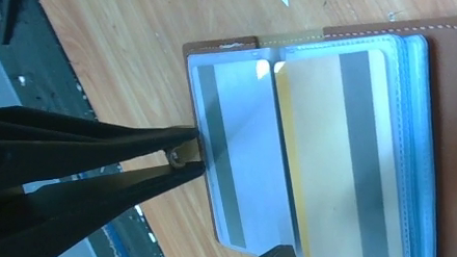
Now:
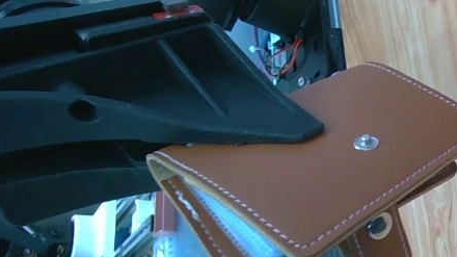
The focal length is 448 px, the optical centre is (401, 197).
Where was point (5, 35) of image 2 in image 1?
out of view
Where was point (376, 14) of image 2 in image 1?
out of view
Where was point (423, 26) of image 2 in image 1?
out of view
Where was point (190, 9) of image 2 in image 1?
out of view
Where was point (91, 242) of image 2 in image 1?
out of view
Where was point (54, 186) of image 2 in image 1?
out of view
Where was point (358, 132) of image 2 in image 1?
out of view
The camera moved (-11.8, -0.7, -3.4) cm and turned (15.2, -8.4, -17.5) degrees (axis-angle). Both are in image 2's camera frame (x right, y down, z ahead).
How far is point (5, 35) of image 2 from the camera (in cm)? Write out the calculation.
Match in image 1: out of view, so can't triangulate
Depth ≈ 15.8 cm
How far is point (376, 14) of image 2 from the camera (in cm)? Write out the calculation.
Match in image 1: out of view, so can't triangulate
Depth ≈ 39.8 cm
